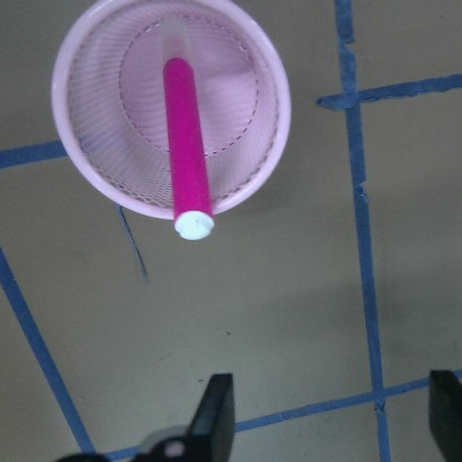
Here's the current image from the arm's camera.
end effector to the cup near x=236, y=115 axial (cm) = 11.9
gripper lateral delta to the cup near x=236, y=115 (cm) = 4.9 to the left
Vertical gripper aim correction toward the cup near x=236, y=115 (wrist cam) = up
